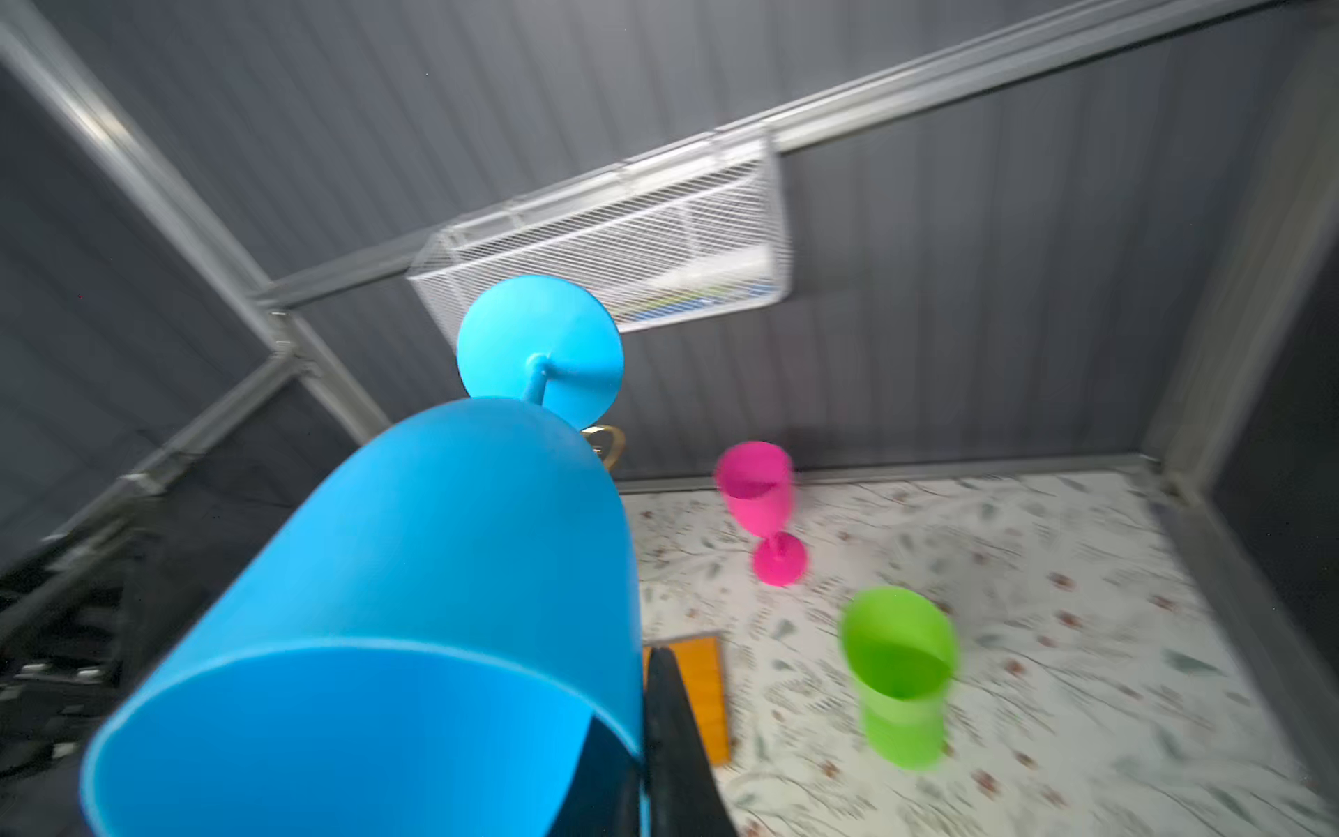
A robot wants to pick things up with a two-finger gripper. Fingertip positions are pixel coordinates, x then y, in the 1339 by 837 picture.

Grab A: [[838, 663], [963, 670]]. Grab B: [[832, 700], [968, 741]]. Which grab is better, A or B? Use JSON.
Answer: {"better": "A", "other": "slips"}

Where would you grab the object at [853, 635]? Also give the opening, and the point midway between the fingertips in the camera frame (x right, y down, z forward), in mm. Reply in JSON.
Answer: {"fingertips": [[841, 671], [960, 689]], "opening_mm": 90, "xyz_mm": [217, 218, 401]}

